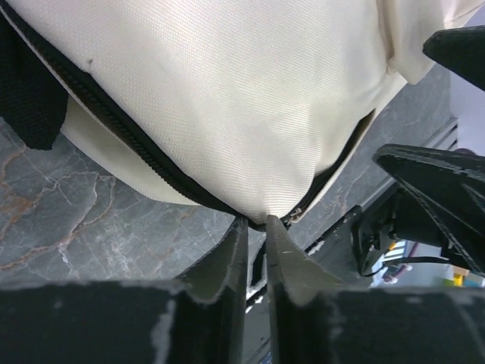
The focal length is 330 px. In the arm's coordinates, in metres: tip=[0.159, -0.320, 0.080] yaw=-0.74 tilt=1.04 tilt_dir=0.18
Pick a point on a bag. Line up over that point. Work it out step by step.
Bag: at (231, 92)
Spot straight below the gripper: (181, 205)
Error right in the image ≈ -0.009 m, ignoring height (the point only appears right of the landing spot because of the viewpoint)
Error up in the image ≈ 0.058 m
Image right, in the arm's axes = (cos(yaw), sin(yaw)) = (cos(-0.74), sin(-0.74)) = (0.738, -0.674)
Image up, in the arm's axes = (-sin(yaw), cos(yaw)) = (0.674, 0.738)
Move = error right × image right + error up × image up = -0.009 × (0.738, -0.674) + 0.058 × (0.674, 0.738) = (0.032, 0.049) m
Goal = tip + move = (0.159, -0.320) + (0.032, 0.049) = (0.191, -0.271) m
Distance to move = √(0.032² + 0.049²) = 0.059 m
Already lined up (within 0.02 m)? 0.059 ≥ 0.02, so no
